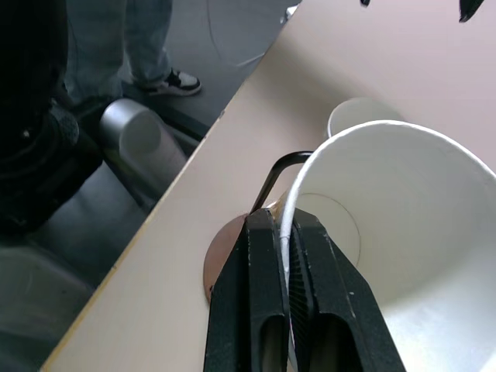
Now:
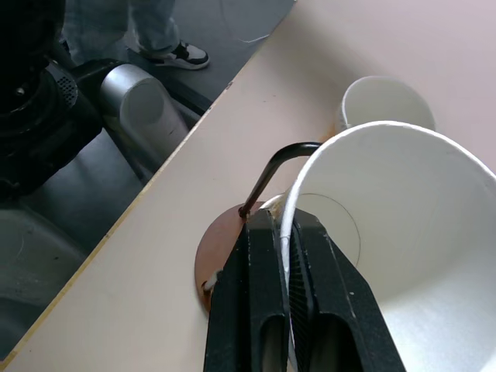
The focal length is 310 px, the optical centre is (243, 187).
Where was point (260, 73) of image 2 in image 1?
[250, 99]
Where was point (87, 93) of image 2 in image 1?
[87, 129]
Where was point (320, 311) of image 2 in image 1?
on the gripper
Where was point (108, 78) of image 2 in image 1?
[106, 114]
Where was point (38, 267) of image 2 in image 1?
[47, 302]
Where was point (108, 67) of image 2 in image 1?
[105, 102]
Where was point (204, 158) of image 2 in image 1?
[203, 184]
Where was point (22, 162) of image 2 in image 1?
[28, 200]
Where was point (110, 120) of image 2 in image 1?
[110, 153]
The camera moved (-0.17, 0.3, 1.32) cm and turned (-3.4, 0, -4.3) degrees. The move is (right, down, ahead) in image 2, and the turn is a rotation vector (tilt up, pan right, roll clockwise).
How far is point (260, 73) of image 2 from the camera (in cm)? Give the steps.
In image 1: (250, 99)
Lens distortion: small
Corrected for the turn = (250, 99) rotated by (3.4, 0, 4.3) degrees = (258, 80)
Shift in y = 80 - 73 = 7 px, too small to triangulate
Depth ~ 31.6 cm
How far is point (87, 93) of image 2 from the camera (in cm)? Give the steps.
In image 1: (87, 129)
Lens distortion: small
Corrected for the turn = (87, 129) rotated by (3.4, 0, 4.3) degrees = (90, 98)
Shift in y = 98 - 93 = 5 px, too small to triangulate
Depth ~ 40.3 cm
